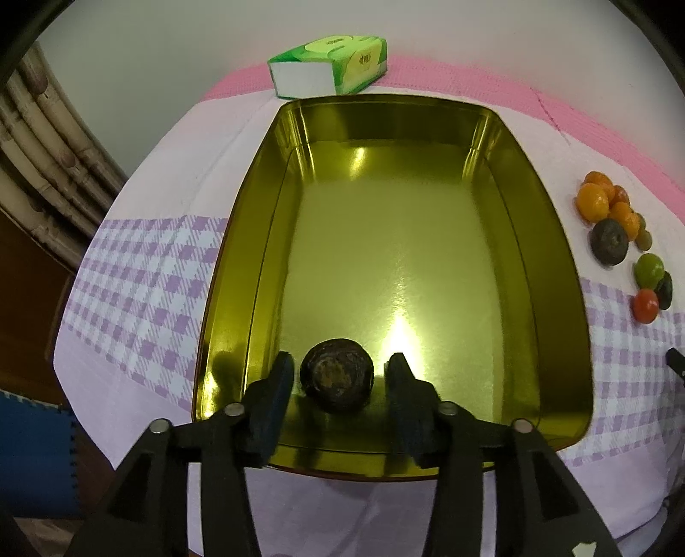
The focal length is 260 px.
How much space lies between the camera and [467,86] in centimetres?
25.6

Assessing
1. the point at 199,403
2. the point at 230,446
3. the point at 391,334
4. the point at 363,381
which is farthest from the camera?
the point at 391,334

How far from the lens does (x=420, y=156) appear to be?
7.49 inches

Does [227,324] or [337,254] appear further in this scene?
[337,254]

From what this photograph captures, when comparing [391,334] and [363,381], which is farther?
[391,334]

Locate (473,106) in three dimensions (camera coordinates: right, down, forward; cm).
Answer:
(10.5, -14.6, 15.2)

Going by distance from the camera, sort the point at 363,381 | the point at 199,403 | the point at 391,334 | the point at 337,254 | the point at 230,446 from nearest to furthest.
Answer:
the point at 230,446, the point at 199,403, the point at 363,381, the point at 391,334, the point at 337,254

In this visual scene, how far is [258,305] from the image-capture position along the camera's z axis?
0.149m

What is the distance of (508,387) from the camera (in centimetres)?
11.9

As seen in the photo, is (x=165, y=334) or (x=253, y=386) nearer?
(x=253, y=386)

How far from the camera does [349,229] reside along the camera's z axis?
0.167 metres

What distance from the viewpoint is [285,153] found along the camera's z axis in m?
0.181

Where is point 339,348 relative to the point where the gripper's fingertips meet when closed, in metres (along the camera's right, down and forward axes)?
(0.000, -0.009, -0.013)

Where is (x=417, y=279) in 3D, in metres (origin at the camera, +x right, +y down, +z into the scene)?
(0.045, -0.007, 0.150)

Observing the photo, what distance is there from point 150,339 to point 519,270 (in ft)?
0.850

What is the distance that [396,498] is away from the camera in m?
0.104

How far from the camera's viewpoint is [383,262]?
6.13 inches

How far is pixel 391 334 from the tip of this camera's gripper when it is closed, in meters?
0.031

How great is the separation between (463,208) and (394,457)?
0.536 feet

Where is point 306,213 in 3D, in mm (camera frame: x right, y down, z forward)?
(-24, -54, 175)

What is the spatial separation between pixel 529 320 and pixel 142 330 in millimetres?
266

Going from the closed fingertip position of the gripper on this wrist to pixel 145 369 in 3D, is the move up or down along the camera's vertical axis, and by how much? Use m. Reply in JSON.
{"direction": "down", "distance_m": 0.020}

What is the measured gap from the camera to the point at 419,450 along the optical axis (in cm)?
6.5

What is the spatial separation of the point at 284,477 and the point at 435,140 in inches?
10.54

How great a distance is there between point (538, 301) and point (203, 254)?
22.7cm

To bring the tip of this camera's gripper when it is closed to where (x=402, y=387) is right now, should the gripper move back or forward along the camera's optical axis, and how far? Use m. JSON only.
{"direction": "back", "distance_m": 0.038}
